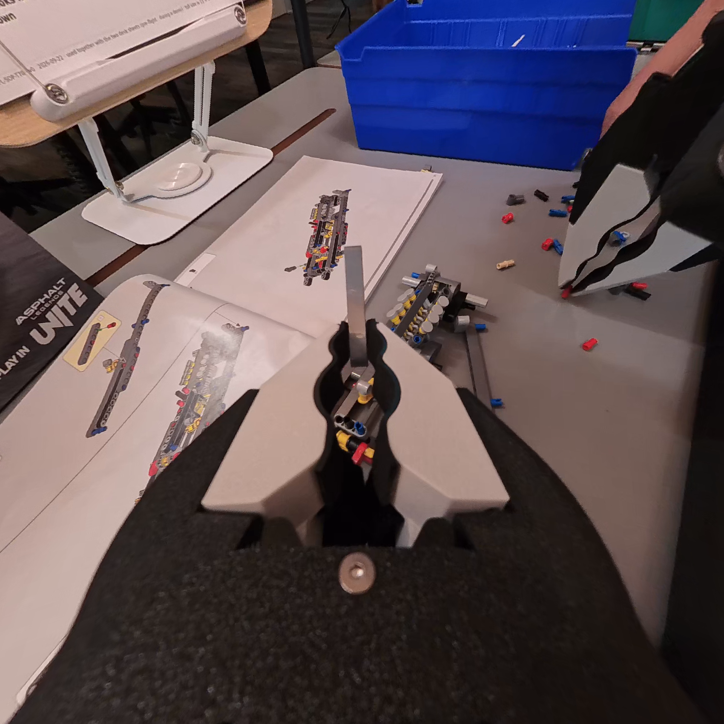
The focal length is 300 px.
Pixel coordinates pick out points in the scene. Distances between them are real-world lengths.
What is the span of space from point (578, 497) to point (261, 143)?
563 millimetres

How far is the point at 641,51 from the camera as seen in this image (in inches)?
19.00

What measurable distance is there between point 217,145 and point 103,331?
36.2 centimetres

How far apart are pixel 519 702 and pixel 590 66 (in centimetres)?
41.5

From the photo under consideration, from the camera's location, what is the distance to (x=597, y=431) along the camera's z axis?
0.631 feet

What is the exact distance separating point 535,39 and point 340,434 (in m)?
0.562

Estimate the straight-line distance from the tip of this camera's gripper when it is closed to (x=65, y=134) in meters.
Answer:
2.010

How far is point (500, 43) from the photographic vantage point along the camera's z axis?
1.344 ft

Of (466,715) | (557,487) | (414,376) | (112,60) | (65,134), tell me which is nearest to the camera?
(466,715)

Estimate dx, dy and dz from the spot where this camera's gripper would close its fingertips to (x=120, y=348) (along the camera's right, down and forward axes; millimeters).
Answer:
(-195, 4, 92)

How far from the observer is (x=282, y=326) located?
245mm

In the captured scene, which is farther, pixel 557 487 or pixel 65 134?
pixel 65 134

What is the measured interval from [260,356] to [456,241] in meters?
0.215

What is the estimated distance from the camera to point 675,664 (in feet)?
0.427

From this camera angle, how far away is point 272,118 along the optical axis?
19.39 inches

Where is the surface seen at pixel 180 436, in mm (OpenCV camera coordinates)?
(-127, 52, 213)

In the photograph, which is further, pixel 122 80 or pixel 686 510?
pixel 122 80

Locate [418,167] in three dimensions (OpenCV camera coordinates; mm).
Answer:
(70, -240, 375)

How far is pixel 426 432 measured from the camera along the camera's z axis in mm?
81

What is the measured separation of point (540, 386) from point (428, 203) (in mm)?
233

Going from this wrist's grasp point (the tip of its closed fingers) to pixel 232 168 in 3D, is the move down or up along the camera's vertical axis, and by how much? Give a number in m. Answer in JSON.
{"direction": "up", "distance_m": 0.248}

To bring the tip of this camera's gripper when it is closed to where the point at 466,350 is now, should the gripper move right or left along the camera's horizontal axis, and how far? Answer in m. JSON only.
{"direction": "right", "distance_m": 0.080}

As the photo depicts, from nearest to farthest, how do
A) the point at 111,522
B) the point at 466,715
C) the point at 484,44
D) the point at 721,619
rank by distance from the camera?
the point at 466,715 → the point at 721,619 → the point at 111,522 → the point at 484,44

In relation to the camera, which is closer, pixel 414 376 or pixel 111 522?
pixel 414 376

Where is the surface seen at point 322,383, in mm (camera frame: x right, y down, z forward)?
(-13, 7, 99)

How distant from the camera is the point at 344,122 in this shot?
46.1 centimetres

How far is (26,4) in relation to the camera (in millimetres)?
216
